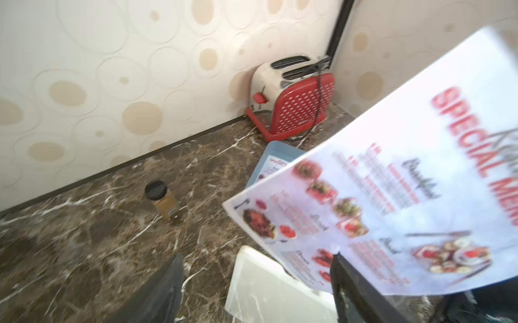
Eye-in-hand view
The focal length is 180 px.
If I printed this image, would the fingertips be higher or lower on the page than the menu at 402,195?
lower

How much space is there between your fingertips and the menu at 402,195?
0.087 m

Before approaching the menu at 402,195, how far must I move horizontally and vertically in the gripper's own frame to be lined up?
0.081 m right / 0.027 m up

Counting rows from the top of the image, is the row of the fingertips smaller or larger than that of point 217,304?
smaller

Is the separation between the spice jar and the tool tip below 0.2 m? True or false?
false

